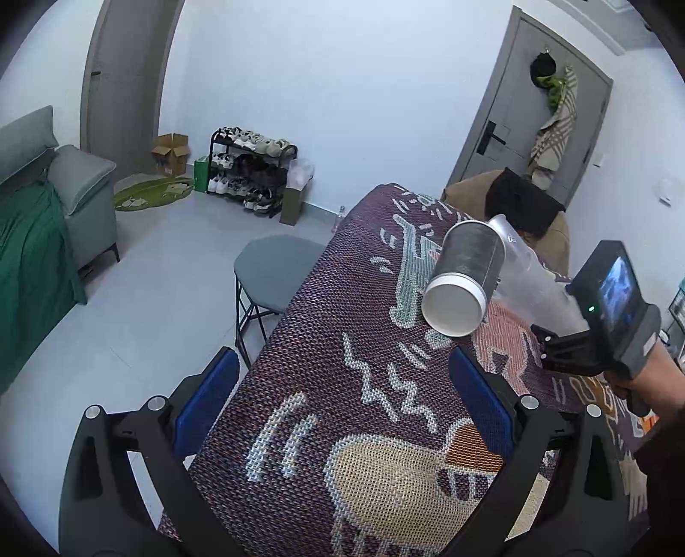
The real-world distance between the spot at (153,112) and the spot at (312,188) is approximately 166.1 cm.
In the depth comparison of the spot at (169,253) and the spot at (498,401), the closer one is the spot at (498,401).
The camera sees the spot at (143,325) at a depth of 88.7 cm.
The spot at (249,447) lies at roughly 10.5 cm from the camera.
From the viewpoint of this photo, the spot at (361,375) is 17.5 cm away.
